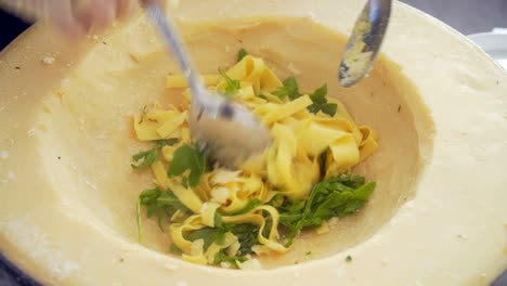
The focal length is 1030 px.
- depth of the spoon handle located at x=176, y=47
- 79.3 cm
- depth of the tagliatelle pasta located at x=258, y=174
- 86.0 cm
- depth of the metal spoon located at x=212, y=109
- 79.4 cm
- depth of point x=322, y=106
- 93.1 cm
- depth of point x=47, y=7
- 75.0 cm
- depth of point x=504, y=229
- 76.6 cm
